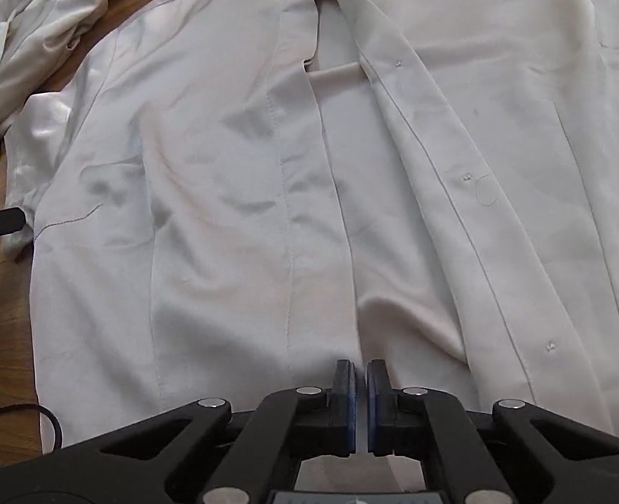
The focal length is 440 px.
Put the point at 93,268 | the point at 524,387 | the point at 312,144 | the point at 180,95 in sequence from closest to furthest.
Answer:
the point at 524,387, the point at 312,144, the point at 93,268, the point at 180,95

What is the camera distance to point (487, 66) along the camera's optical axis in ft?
0.79

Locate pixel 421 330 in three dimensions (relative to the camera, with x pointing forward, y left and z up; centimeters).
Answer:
(20.0, -5.1, -3.6)

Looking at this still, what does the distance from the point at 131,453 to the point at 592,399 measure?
179 millimetres

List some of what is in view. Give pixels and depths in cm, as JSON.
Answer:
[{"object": "shirt", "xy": [370, 147], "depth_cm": 24.9}]

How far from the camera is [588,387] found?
0.529 feet

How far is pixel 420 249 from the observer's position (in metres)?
0.22

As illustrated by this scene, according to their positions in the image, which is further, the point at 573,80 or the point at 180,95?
the point at 180,95

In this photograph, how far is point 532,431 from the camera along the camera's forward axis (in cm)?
7.1

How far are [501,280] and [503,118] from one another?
0.313 feet

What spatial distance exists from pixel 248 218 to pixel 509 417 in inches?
8.01

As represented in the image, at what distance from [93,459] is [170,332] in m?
0.19

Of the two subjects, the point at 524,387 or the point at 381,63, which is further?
the point at 381,63

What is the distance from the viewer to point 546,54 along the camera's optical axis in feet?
0.75

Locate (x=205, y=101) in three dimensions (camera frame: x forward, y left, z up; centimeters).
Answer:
(31.5, 7.9, 11.1)

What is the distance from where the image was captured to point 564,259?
0.19m

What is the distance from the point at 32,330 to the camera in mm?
296

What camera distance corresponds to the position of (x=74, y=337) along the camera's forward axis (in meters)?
0.28
